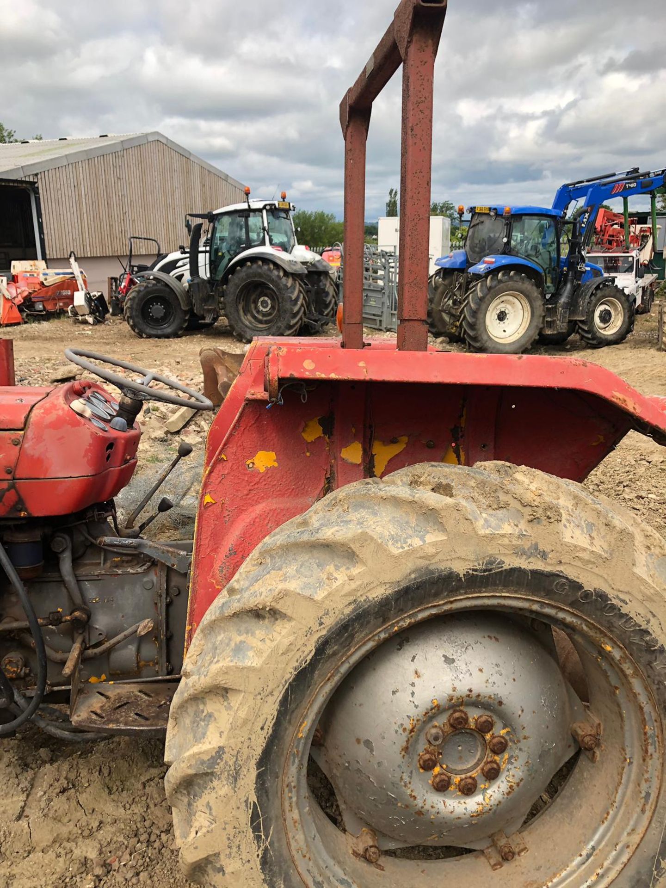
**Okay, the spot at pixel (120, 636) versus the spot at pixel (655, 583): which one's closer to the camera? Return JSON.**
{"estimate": "spot at pixel (655, 583)"}

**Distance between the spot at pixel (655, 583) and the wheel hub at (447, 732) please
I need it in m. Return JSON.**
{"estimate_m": 0.46}

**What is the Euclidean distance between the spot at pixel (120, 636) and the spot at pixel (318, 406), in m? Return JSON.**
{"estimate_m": 0.64}

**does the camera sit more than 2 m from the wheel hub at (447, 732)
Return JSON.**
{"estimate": false}

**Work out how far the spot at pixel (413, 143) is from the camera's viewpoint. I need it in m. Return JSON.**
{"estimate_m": 1.65}

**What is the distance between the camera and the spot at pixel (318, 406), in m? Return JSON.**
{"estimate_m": 1.76}

